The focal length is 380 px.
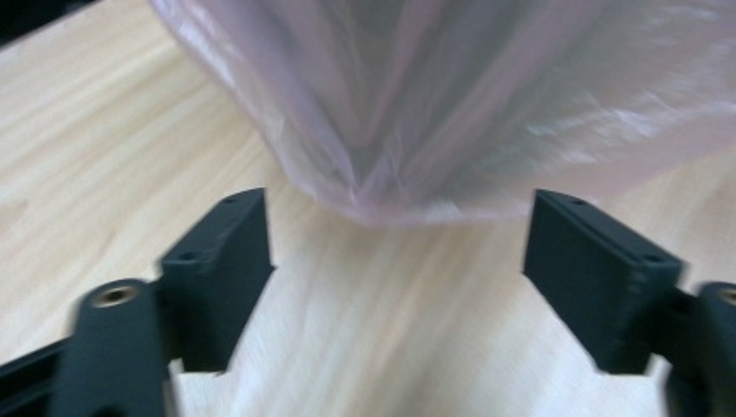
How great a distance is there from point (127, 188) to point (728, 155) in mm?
322

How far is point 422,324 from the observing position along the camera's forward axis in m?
0.155

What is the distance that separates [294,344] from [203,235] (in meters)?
0.091

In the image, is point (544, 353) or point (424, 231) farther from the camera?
point (424, 231)

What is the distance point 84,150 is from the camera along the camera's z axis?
9.01 inches

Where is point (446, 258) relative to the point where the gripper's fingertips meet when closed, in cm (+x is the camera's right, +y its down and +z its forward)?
(2.6, 2.0, 5.9)

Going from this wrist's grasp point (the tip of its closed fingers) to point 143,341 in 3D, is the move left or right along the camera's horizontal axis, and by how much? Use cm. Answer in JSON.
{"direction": "left", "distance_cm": 4.4}

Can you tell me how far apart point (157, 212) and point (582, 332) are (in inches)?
7.79

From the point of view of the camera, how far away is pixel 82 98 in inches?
10.21

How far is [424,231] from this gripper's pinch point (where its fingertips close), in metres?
0.070

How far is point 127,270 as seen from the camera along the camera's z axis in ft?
0.589

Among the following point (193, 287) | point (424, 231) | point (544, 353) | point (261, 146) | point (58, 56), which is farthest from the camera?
point (58, 56)

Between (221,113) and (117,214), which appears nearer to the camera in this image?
(117,214)

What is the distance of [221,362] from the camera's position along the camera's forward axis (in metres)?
0.076

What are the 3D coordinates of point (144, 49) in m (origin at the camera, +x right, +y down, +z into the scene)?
(-0.172, -0.123, 0.288)

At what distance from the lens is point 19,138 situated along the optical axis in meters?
0.240

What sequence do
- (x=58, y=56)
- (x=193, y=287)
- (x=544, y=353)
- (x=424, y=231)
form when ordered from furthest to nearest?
(x=58, y=56), (x=424, y=231), (x=544, y=353), (x=193, y=287)

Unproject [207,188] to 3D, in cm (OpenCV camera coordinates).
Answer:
(-8.7, -1.1, 20.4)

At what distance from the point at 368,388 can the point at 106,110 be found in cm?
24.5

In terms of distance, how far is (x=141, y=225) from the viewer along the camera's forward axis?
194 mm

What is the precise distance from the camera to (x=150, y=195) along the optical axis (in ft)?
0.671

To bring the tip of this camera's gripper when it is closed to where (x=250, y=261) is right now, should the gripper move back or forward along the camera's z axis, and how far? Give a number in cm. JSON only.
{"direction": "back", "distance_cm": 2.1}

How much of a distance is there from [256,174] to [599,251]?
174 millimetres

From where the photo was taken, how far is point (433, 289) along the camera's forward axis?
16.3 cm

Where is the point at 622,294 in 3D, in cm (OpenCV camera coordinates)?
(4.5, 1.5, 6.6)

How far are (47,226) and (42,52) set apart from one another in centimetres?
18.8
